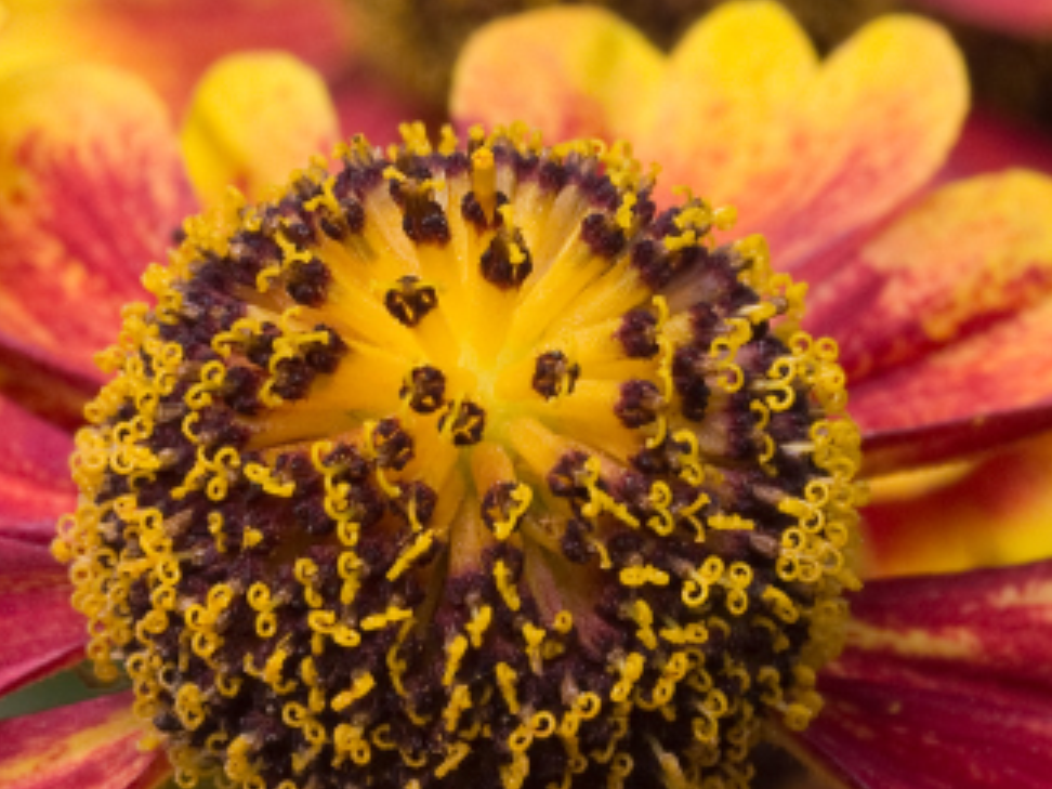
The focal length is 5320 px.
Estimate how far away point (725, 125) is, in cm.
14.0
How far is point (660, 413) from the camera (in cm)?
12.6
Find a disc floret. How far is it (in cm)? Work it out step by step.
Location: (465, 504)
Opposite edges: (76, 511), (855, 504)
Size in the image = √((855 − 76)² + (511 − 504)²) = 779 px
Actual size ≈ 1.8 cm
Depth = focal length × actual size / size in the image = 5320 × 1.8 / 779 = 12.3 cm
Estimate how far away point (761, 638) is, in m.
0.126
